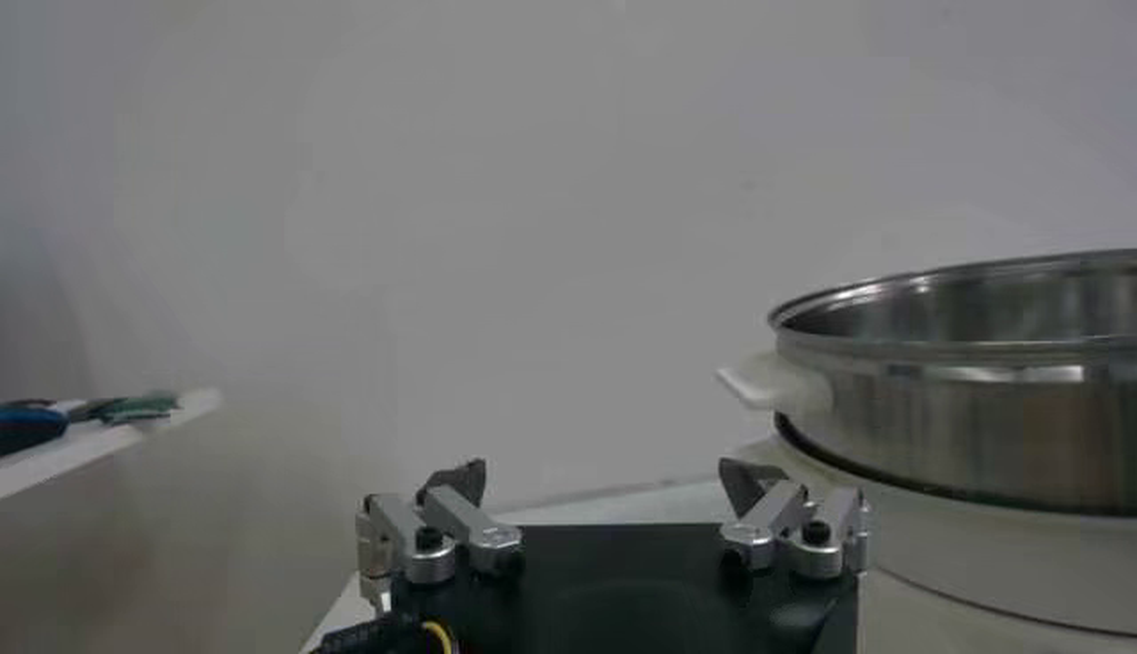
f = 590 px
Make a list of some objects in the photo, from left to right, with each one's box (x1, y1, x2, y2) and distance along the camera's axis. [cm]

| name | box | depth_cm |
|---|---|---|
| white shelf | [0, 389, 222, 499] | 41.3 |
| blue black tool | [0, 403, 68, 457] | 40.6 |
| stainless steel pot | [720, 251, 1137, 515] | 23.6 |

